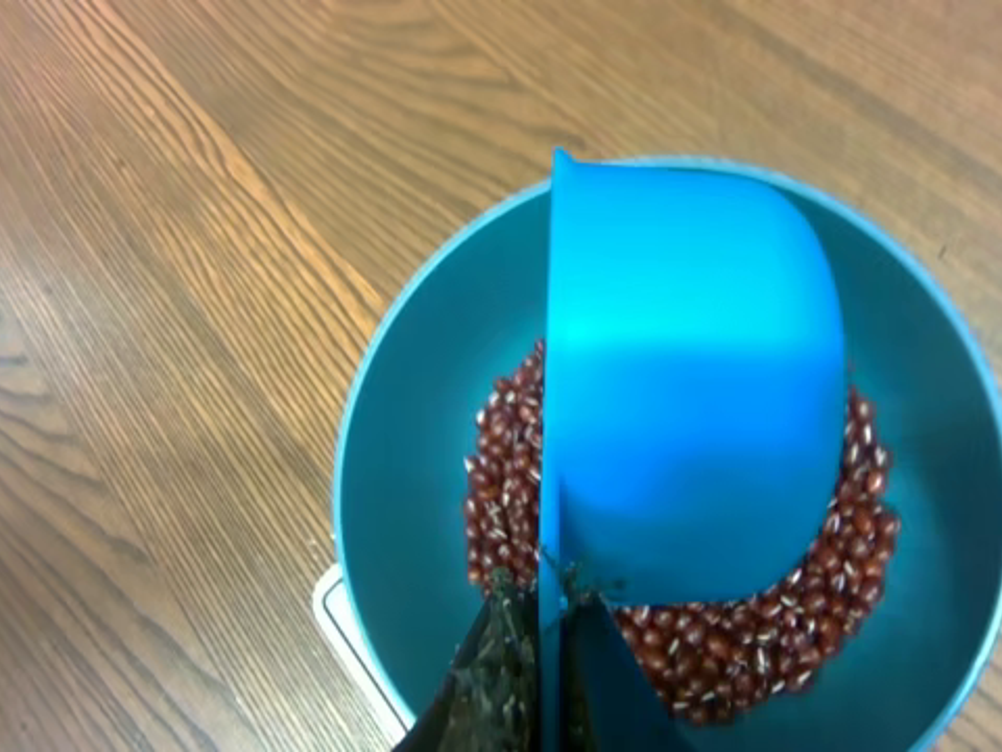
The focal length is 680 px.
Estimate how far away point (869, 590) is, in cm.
19.1
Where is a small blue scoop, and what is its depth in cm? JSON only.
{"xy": [696, 366], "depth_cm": 9.7}
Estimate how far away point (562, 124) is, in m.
0.316
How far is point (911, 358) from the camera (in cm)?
17.9
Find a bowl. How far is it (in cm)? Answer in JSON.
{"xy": [464, 324], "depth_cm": 21.9}
